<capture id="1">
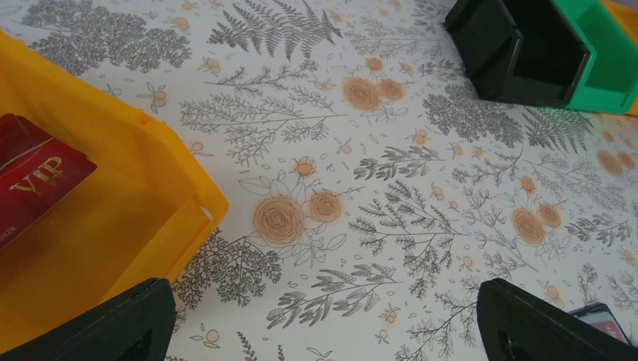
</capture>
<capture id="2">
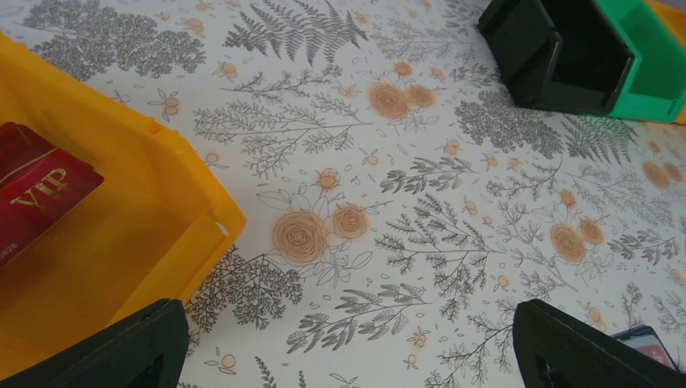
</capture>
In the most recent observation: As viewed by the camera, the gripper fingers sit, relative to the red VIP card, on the right.
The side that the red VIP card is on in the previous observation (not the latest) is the left.
